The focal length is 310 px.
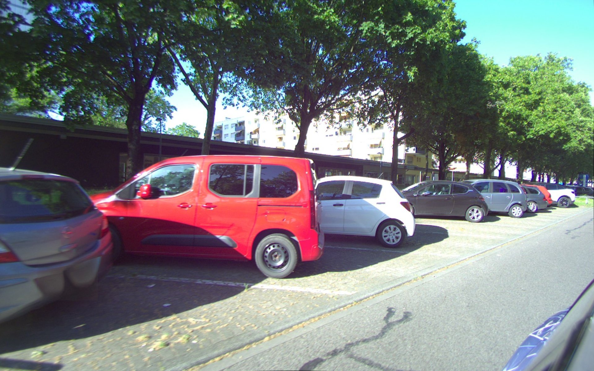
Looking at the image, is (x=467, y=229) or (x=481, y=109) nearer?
(x=467, y=229)

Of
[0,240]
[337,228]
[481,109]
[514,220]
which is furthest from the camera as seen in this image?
[481,109]

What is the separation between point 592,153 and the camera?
192 feet

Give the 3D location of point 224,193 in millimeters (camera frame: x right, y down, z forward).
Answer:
(-1042, 164, 4668)

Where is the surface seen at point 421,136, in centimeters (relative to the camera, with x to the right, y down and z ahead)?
(1006, -347, 2409)

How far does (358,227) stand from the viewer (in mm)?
6950

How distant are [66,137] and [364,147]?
49.4m

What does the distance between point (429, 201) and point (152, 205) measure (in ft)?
32.5

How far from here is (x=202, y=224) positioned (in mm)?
4641

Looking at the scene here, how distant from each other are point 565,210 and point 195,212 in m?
21.1

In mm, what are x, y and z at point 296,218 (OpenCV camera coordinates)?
(50, 521, 4513)

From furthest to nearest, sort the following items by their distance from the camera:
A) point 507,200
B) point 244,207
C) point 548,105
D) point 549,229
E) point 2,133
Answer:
point 548,105 > point 2,133 > point 507,200 > point 549,229 > point 244,207

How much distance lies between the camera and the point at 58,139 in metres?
18.8

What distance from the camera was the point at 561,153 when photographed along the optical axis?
3765cm

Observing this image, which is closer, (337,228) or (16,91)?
(337,228)

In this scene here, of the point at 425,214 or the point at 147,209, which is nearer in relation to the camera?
the point at 147,209

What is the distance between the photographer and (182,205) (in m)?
4.67

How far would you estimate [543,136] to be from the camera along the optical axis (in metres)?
33.4

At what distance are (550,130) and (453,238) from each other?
32136mm

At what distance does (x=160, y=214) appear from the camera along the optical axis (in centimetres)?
471

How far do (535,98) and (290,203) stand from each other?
36832 mm

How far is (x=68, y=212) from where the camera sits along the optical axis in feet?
9.85

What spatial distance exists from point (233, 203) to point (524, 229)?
1002 centimetres
